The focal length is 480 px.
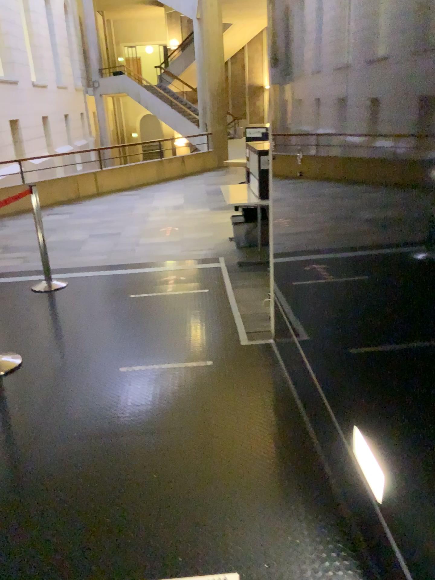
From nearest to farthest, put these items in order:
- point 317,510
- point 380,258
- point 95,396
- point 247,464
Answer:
1. point 380,258
2. point 317,510
3. point 247,464
4. point 95,396

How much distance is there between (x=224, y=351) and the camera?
10.6ft

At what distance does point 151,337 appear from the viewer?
350 cm

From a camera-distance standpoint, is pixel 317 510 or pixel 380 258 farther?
pixel 317 510

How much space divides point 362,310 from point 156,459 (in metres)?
1.22

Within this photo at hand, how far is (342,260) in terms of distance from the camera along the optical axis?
169 centimetres

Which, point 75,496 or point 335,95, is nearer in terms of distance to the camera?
point 335,95

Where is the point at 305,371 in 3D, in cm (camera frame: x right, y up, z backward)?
(44, -44, -240)

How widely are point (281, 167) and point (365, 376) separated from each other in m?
1.24

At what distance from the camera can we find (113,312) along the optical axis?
13.2 ft

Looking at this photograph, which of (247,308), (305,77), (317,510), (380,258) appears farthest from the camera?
(247,308)

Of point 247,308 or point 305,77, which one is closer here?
point 305,77

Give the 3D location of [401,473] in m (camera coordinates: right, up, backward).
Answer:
(0.47, -0.49, -1.24)

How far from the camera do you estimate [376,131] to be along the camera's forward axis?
123 centimetres

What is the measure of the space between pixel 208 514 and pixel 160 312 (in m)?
2.27

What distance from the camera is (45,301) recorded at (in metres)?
4.40

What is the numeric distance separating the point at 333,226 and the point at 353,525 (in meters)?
1.07

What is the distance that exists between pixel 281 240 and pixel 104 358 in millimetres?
1476

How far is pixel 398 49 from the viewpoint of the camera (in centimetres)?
107

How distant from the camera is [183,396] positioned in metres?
2.69

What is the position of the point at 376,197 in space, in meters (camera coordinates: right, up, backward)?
(0.42, 0.23, -1.27)

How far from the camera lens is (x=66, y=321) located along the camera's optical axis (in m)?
3.88

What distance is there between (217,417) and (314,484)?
664mm
